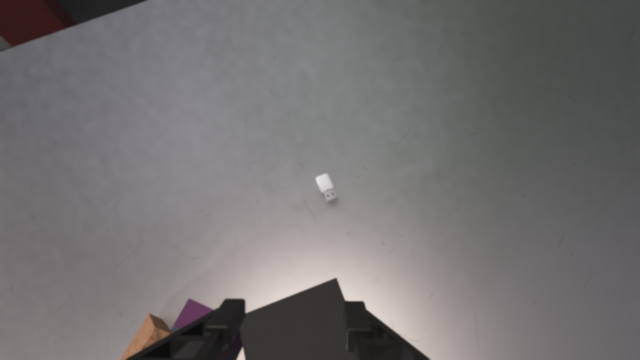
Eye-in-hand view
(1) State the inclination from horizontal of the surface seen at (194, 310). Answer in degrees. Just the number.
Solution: 0
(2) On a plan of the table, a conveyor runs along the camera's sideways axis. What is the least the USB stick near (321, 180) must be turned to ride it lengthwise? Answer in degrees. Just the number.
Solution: 70
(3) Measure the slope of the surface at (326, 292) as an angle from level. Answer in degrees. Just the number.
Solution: 0
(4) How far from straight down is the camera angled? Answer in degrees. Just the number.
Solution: 34
